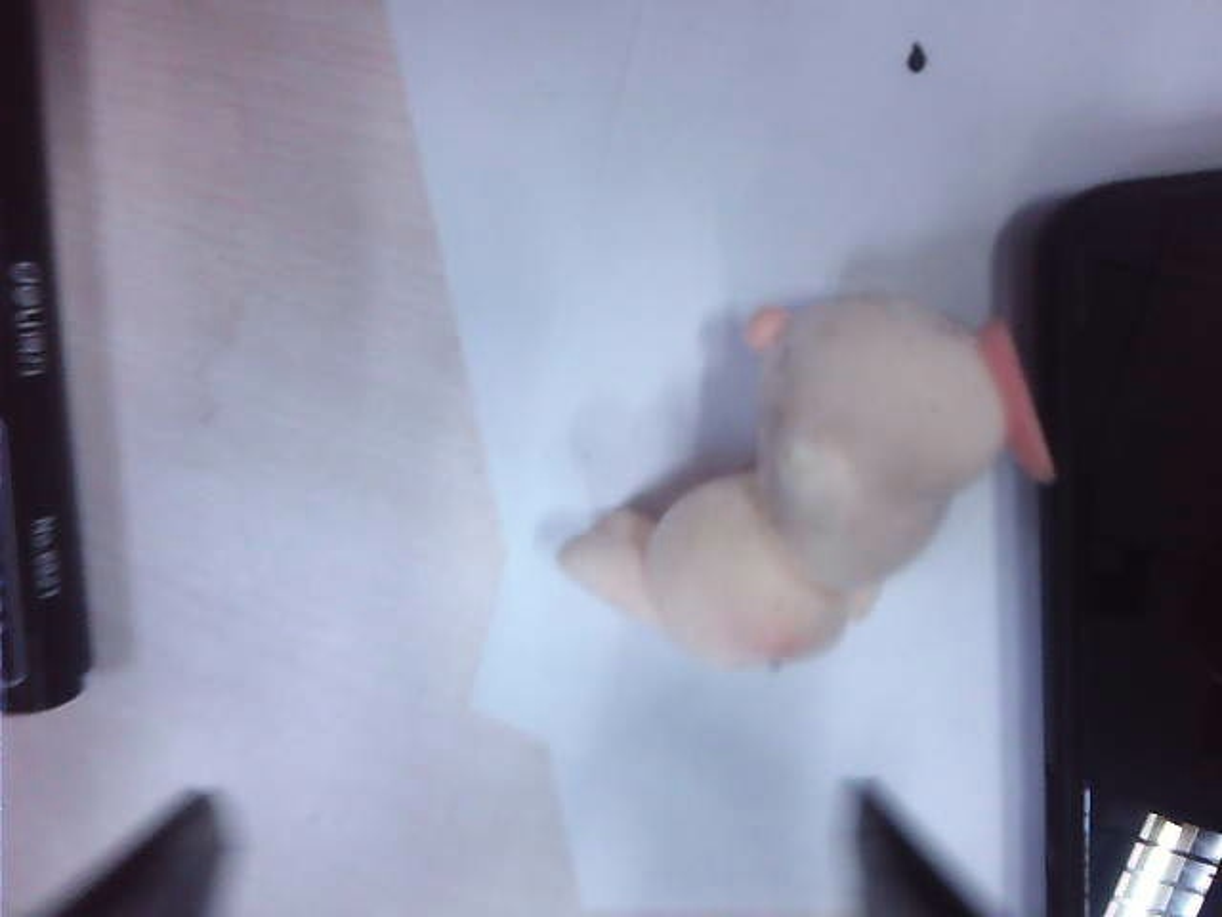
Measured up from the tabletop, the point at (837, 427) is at 0.03 metres.
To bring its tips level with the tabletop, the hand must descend 0.06 metres.
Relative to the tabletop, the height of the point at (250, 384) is 0.00 metres.
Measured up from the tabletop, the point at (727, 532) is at 0.02 metres.
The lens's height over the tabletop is 0.14 metres.
